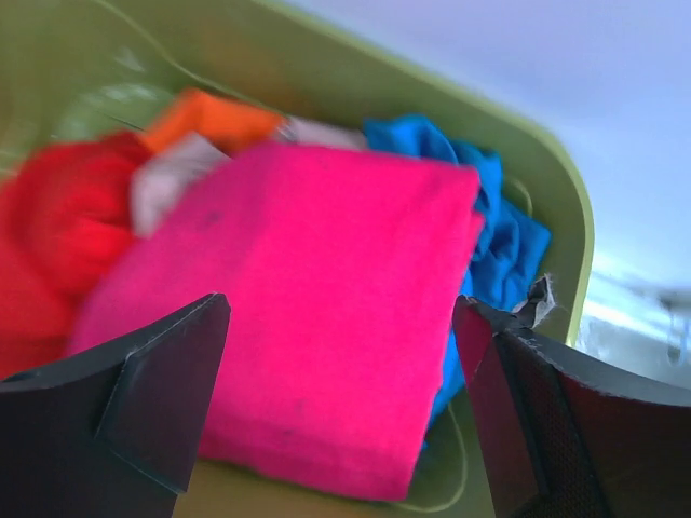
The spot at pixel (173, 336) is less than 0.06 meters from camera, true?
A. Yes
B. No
B. No
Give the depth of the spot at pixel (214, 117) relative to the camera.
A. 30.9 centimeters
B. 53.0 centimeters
A. 30.9 centimeters
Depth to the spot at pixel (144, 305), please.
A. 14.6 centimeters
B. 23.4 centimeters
B. 23.4 centimeters
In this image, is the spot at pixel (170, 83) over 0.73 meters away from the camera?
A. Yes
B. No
B. No
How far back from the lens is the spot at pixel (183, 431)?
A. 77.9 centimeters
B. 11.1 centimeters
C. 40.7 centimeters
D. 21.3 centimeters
B. 11.1 centimeters
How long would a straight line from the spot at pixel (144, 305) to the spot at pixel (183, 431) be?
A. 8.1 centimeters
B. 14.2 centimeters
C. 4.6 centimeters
B. 14.2 centimeters
